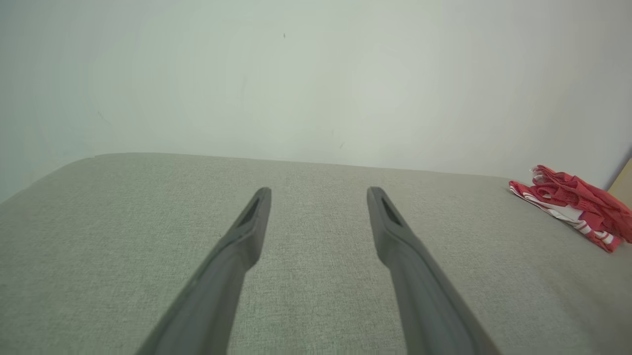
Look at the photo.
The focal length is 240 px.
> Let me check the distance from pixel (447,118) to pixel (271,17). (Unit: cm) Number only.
51.7
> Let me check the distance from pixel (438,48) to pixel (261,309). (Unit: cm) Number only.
66.4
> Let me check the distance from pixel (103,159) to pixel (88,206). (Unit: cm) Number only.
17.7
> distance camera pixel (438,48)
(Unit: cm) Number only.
58.0
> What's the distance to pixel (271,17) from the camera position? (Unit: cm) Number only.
49.7
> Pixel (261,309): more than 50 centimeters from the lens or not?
no
